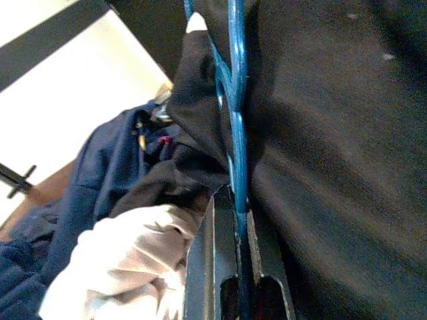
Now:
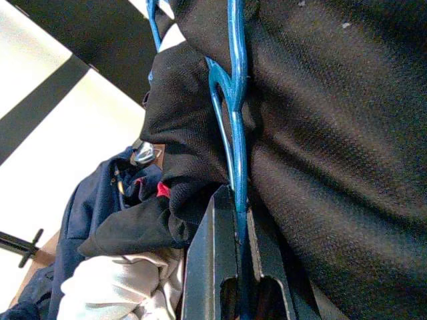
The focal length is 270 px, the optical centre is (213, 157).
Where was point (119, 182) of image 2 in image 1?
[141, 136]
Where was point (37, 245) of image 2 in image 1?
[28, 180]
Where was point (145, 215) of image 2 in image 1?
[183, 180]
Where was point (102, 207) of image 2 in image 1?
[120, 159]
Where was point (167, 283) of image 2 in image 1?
hidden
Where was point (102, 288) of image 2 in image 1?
[124, 251]
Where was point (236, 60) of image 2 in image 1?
moved
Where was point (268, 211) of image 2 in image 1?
on the gripper
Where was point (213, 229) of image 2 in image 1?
on the gripper
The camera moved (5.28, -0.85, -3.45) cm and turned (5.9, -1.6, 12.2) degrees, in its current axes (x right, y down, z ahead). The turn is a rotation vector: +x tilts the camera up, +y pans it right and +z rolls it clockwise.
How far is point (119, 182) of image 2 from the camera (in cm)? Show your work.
Match in image 1: (141, 136)
Lens distortion: small
With the camera's turn undone = (141, 136) rotated by (-5.9, 1.6, -12.2) degrees = (149, 178)
Shift in x = 149 - 119 = 30 px
Pixels from centre = 149 - 213 = -64 px
Depth = (focal length * move right - pixels from centre * move ahead) / shift = (270 * 5.28 - (-64) * (-3.45)) / 30 = (1425.6 - 220.8) / 30 = 1204.8 / 30 = 40.2 cm
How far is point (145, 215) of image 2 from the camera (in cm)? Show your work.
Match in image 1: (183, 180)
Lens distortion: small
With the camera's turn undone = (183, 180) rotated by (-5.9, 1.6, -12.2) degrees = (199, 213)
Shift in x = 199 - 145 = 54 px
Pixels from centre = 199 - 213 = -14 px
Depth = (focal length * move right - pixels from centre * move ahead) / shift = (270 * 5.28 - (-14) * (-3.45)) / 54 = (1425.6 - 48.3) / 54 = 1377.3 / 54 = 25.5 cm
